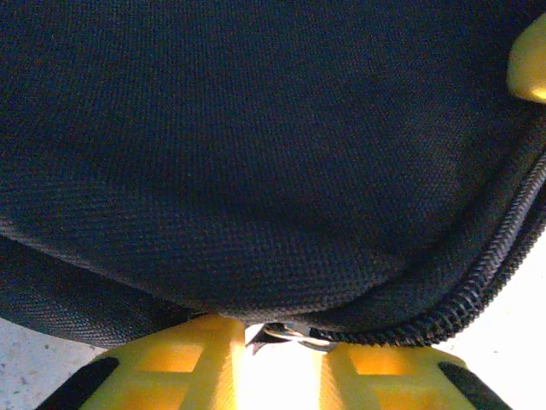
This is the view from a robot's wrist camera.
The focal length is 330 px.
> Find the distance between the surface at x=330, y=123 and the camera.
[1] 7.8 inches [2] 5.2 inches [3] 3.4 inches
[3]
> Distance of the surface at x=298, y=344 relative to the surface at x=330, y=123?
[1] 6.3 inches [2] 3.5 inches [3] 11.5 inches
[2]
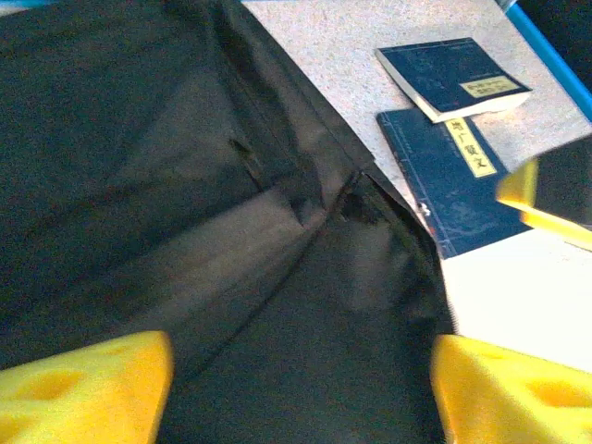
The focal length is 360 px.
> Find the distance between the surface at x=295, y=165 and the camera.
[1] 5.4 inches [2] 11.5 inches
[2]
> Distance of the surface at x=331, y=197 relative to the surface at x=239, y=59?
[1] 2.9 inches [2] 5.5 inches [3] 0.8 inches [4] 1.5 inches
[2]
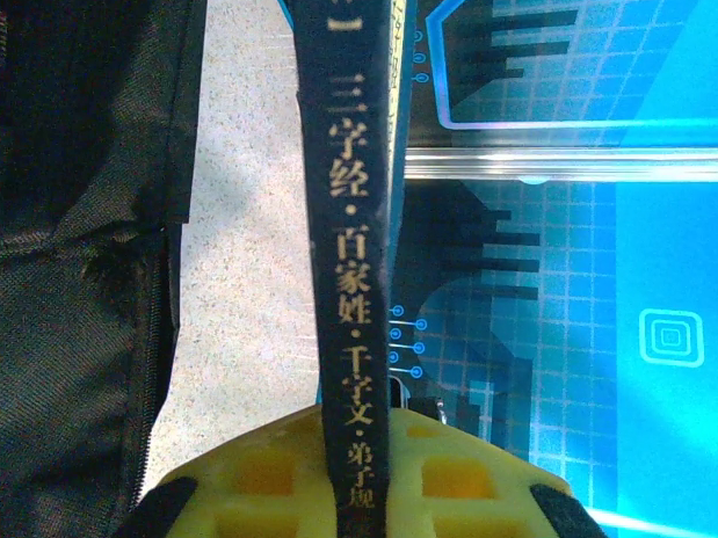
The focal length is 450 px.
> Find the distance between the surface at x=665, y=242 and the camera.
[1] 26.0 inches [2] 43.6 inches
[1]
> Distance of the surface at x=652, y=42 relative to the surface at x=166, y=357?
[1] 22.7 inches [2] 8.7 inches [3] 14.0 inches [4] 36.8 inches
[1]
